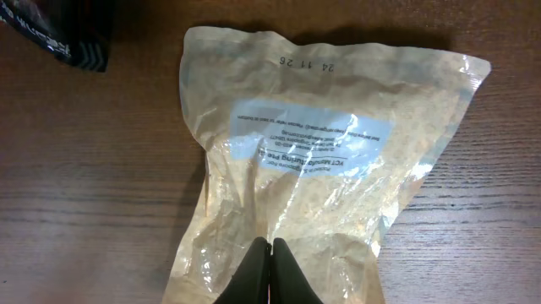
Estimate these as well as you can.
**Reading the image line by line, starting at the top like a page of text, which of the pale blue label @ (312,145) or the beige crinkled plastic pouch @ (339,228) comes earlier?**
the pale blue label

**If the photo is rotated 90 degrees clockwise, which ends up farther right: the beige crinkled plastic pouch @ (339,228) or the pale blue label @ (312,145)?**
the pale blue label

